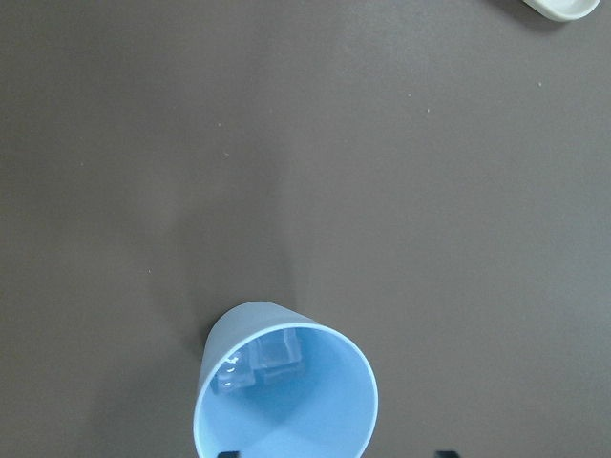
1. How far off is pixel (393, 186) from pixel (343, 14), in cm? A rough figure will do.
My estimate is 11 centimetres.
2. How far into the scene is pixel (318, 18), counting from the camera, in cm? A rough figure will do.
I'd say 25 centimetres.
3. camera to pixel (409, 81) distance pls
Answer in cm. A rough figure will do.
Depth: 27 centimetres.
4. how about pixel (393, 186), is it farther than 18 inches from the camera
no
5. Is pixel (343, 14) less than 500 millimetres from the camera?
yes
